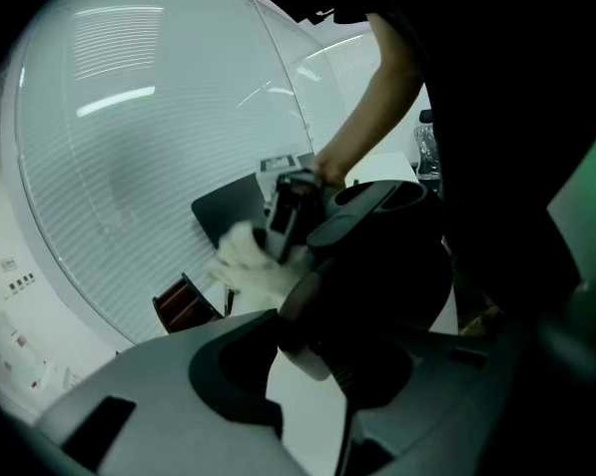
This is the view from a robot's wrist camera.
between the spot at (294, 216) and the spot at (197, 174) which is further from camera Of the two, the spot at (294, 216) and the spot at (197, 174), the farther is the spot at (197, 174).
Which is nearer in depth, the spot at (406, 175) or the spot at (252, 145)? Of the spot at (406, 175) and the spot at (252, 145), the shallower in depth is the spot at (252, 145).
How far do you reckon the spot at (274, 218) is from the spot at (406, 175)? The distance from the spot at (274, 218) to the spot at (406, 175) is 96.5 cm.
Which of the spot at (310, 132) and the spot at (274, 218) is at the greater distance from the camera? In this photo, of the spot at (310, 132) and the spot at (274, 218), the more distant one is the spot at (310, 132).
